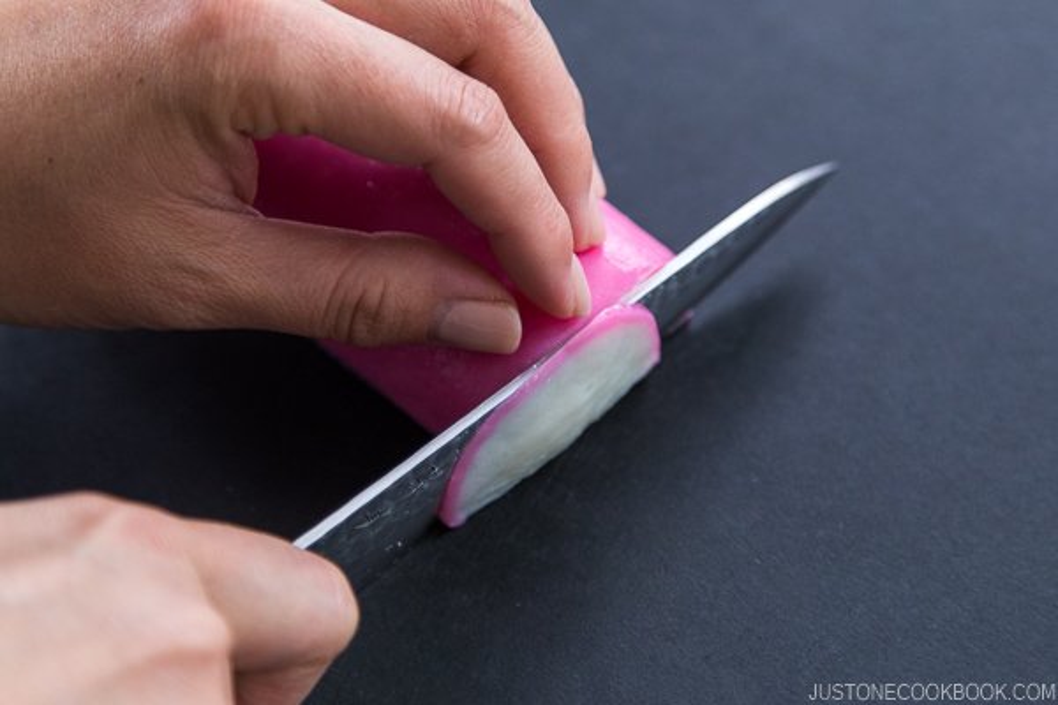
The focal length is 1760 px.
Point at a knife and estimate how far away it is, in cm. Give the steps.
Location: (438, 459)
Edges: (321, 554), (829, 163)
Apparent span = √((829 − 321)² + (554 − 163)²) = 641 px
Real span ≈ 12.1 cm
Depth = focal length × real span ÷ apparent span = 1760 × 12.1 ÷ 641 = 33.2 cm
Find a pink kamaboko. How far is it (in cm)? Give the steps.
Location: (464, 371)
Edges: (267, 141), (598, 416)
Apparent span = √((598 − 267)² + (416 − 141)²) = 430 px
Real span ≈ 8.3 cm
Depth = focal length × real span ÷ apparent span = 1760 × 8.3 ÷ 430 = 34.0 cm
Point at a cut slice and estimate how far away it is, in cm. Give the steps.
Location: (552, 408)
Edges: (439, 515), (651, 316)
Apparent span = √((651 − 439)² + (515 − 316)²) = 291 px
Real span ≈ 5.6 cm
Depth = focal length × real span ÷ apparent span = 1760 × 5.6 ÷ 291 = 33.9 cm
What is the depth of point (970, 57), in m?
0.43
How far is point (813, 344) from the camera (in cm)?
37.6
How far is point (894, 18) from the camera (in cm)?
43.3
